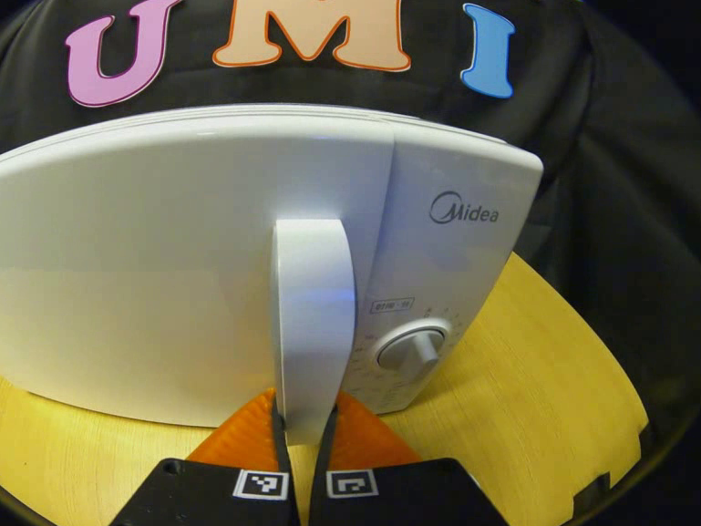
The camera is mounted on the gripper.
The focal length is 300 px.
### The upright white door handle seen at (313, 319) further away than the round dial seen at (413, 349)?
No.

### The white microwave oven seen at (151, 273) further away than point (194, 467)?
Yes.

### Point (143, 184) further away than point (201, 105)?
No.

